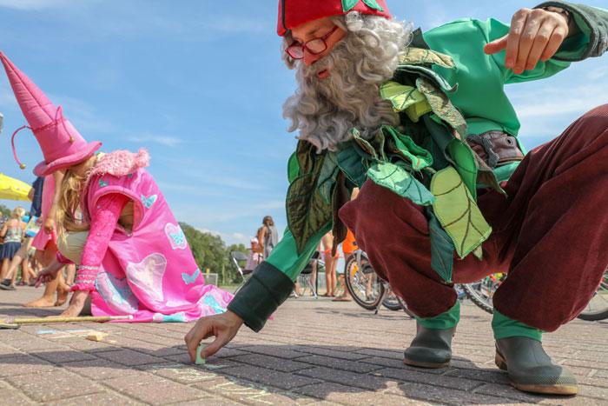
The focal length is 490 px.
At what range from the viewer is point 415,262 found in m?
1.77

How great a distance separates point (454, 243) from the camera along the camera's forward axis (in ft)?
4.90

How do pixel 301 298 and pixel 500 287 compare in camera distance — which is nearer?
pixel 500 287

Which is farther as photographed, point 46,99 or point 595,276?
point 46,99

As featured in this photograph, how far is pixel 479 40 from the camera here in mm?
1882

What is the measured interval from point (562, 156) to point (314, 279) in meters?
8.84

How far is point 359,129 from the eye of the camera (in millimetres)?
1802

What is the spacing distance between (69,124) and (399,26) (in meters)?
3.33

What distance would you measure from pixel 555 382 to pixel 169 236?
3.24 metres

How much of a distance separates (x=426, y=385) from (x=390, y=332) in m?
2.04

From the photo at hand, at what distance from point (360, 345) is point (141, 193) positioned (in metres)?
2.30

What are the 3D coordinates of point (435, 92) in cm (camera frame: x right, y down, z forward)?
(45, -38, 167)

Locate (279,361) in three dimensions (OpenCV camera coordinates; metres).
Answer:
(-0.10, 0.65, 2.03)

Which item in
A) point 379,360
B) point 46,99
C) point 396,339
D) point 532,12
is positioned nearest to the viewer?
point 532,12

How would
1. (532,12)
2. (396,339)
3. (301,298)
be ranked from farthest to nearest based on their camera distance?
(301,298) > (396,339) > (532,12)

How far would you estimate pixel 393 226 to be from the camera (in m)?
1.66

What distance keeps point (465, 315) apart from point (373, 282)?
115 cm

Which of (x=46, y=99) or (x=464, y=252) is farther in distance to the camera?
(x=46, y=99)

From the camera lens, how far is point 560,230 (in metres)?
1.48

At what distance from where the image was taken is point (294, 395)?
1.44 m

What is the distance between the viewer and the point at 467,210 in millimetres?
1523

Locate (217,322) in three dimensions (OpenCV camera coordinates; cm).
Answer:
(-33, 46, 188)

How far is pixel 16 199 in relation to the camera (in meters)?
13.5
